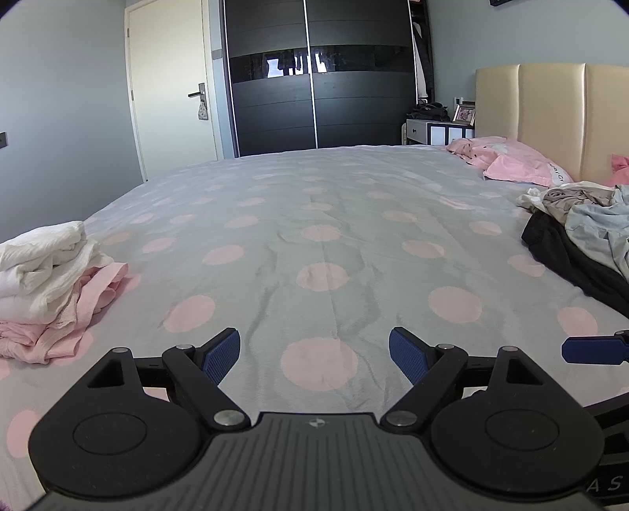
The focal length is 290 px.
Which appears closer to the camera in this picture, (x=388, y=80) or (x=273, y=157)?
(x=273, y=157)

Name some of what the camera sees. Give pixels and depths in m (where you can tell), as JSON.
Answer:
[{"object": "white door", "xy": [172, 82], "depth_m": 1.963}, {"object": "bedside table", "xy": [436, 131], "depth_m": 1.615}, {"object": "bed", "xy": [321, 220], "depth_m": 0.592}, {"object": "beige headboard", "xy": [551, 113]}, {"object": "black wardrobe", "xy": [318, 74], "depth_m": 2.066}]

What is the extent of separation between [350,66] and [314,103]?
44.9 cm

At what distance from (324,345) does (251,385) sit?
84 millimetres

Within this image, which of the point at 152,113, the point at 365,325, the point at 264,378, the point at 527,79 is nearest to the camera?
the point at 264,378

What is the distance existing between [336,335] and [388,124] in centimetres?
240.2

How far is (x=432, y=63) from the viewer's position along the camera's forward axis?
199.4 cm

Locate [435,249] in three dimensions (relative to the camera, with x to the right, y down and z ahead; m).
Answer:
(0.195, -0.023, 0.453)

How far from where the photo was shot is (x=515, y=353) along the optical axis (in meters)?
0.083

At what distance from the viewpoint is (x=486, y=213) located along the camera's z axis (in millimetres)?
583

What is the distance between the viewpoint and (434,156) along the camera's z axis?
3.966 ft

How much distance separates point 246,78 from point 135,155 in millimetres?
1214

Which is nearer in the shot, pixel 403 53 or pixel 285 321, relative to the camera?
pixel 285 321

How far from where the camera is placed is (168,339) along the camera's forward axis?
11.97 inches

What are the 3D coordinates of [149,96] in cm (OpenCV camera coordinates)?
(-149.0, -149.5, 199.8)

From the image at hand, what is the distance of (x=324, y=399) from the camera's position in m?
0.232

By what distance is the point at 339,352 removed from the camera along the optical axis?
279mm

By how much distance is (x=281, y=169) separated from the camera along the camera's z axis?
1.083 meters
